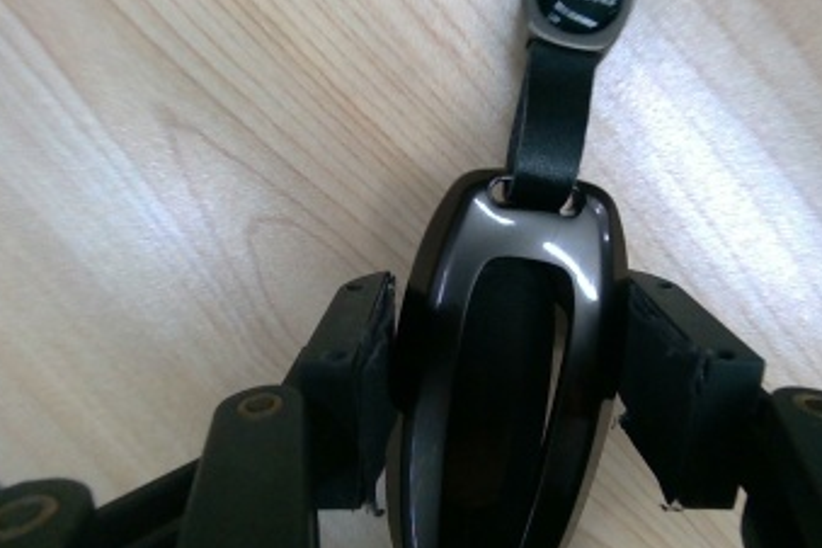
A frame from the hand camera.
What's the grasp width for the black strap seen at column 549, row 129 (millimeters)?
11

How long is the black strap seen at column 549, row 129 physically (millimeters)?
26

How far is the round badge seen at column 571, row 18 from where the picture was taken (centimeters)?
8.3

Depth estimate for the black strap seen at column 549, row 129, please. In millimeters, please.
79

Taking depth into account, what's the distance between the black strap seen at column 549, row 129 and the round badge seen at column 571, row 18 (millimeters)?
20

